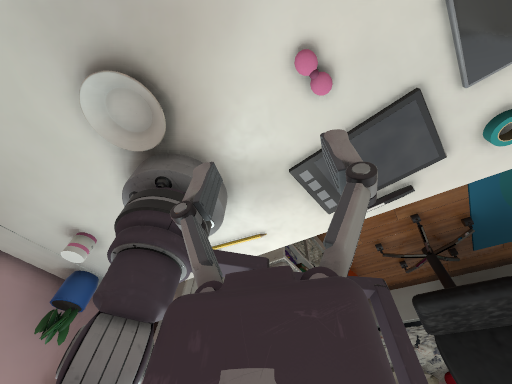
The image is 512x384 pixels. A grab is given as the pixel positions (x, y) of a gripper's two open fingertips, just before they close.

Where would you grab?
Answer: [[298, 85], [328, 58]]

